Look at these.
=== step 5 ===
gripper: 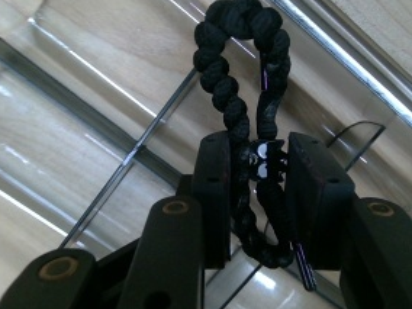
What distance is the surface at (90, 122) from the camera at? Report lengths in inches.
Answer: 5.1 inches
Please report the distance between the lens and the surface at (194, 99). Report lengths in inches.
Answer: 4.9 inches
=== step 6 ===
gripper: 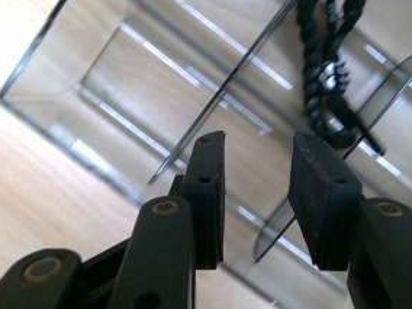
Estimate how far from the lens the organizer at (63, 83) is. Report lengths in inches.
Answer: 6.5 inches
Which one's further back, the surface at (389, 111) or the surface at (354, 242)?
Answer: the surface at (389, 111)
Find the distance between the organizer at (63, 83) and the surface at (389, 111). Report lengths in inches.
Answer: 6.4 inches
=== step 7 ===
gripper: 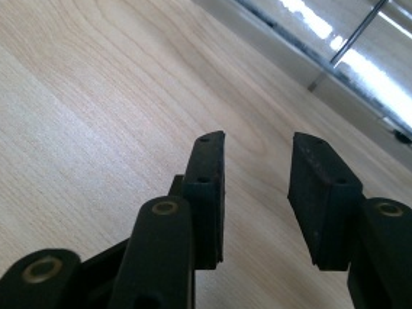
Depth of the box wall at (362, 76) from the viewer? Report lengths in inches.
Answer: 5.0 inches
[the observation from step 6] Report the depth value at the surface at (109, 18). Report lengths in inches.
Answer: 6.1 inches
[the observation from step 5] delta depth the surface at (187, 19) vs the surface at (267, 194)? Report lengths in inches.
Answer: 0.9 inches
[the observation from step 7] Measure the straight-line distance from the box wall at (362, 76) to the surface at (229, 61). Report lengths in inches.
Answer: 2.2 inches
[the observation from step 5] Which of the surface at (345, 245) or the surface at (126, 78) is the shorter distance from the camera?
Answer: the surface at (345, 245)
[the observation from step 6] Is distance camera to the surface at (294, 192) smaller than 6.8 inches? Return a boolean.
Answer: true
